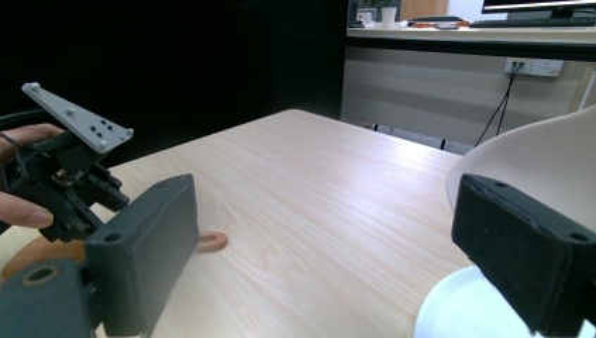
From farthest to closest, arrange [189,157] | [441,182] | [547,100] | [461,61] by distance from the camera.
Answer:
[461,61], [547,100], [189,157], [441,182]

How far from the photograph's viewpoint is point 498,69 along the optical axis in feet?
4.00

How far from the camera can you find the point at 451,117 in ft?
4.67

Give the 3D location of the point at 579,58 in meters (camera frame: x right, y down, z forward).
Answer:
(0.731, -0.287, 0.789)

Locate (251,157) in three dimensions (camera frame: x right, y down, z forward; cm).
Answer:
(-7.9, -2.0, 52.3)

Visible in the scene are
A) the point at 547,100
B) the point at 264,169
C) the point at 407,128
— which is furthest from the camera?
the point at 407,128

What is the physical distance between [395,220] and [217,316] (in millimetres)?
213

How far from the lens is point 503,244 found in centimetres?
7.6

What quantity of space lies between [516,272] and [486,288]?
218mm

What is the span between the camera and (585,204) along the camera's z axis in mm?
135

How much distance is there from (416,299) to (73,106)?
0.33 metres

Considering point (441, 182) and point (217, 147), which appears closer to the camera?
point (441, 182)

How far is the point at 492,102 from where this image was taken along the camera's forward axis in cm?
127.7

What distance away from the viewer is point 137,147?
129.8cm

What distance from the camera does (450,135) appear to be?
4.784ft

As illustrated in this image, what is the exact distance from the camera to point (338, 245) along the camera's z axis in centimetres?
31.9

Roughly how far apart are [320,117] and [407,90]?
1024 mm

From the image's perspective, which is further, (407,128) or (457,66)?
(407,128)

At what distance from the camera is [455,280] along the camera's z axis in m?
0.26

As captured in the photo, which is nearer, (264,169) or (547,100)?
(264,169)

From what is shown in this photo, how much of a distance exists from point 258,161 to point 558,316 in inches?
18.14

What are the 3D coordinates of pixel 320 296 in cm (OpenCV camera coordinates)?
(2.0, 11.0, 26.5)

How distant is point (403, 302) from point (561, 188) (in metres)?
0.16
